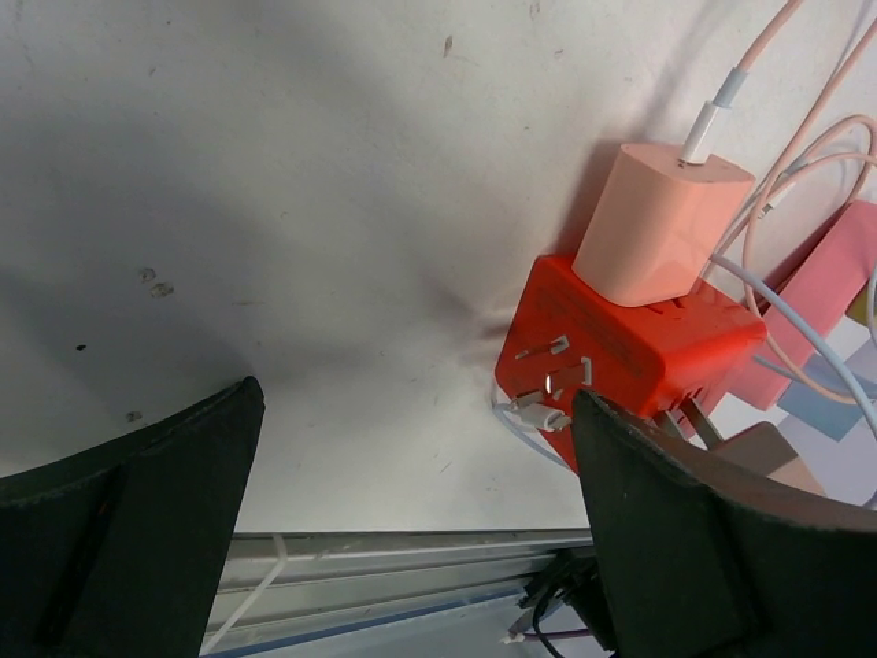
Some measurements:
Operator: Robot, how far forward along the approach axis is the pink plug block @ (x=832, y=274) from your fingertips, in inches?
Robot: Approx. 5.2 inches.
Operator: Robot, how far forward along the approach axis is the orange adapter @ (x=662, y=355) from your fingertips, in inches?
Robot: Approx. 0.4 inches.
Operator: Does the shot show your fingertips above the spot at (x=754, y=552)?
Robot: Yes.
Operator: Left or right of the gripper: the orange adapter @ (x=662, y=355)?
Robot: For the orange adapter @ (x=662, y=355), it's right.
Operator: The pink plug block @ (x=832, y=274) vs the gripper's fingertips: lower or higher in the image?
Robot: In the image, the pink plug block @ (x=832, y=274) appears higher than the gripper's fingertips.
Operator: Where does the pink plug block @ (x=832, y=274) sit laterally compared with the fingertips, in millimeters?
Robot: Just about 223 millimeters right.
